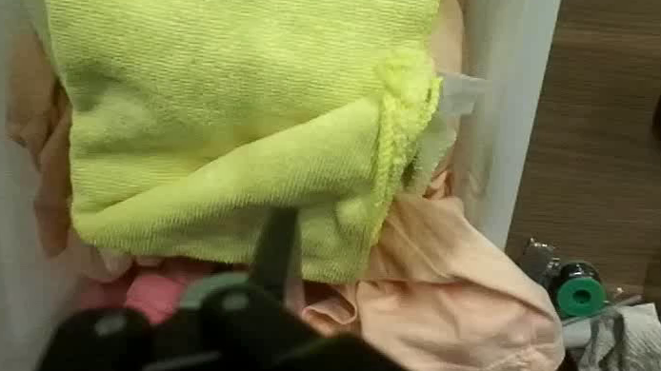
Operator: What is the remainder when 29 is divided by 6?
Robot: Five
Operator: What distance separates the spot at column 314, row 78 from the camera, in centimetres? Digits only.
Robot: 29.4
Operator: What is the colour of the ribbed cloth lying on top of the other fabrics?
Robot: Bright yellow-green
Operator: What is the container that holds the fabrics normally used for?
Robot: It is normally used for storing items and keeping them together.
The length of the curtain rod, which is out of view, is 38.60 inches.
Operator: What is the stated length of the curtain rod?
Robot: 38.60 inches
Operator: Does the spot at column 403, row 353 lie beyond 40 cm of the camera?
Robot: nope
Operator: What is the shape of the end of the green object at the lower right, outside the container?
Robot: Round, like a ring
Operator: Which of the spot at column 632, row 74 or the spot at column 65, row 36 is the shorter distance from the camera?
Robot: spot at column 65, row 36
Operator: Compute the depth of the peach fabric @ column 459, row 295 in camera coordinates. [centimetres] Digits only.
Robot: 32.2
